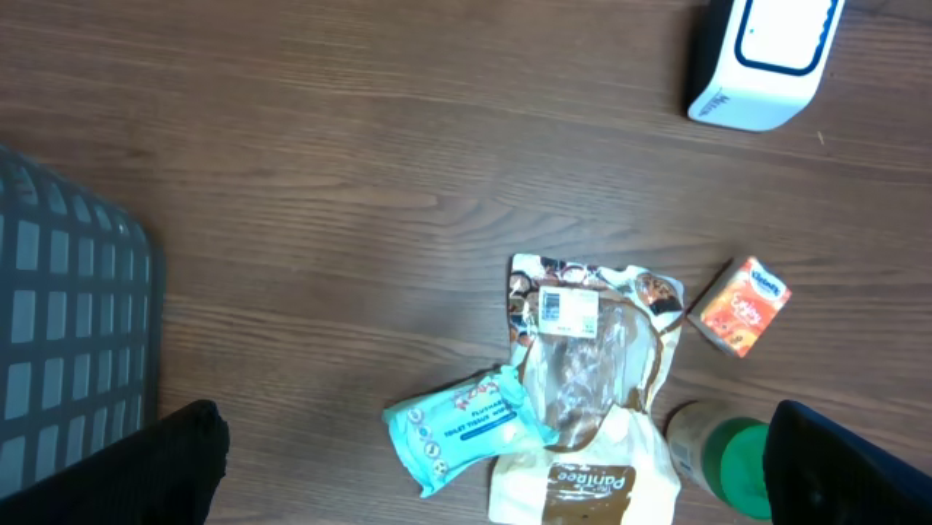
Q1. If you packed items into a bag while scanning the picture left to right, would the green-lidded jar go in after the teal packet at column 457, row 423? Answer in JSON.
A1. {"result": "yes"}

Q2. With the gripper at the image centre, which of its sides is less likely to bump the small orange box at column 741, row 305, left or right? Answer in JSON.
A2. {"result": "left"}

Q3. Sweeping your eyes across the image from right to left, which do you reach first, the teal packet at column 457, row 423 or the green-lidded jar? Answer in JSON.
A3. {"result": "the green-lidded jar"}

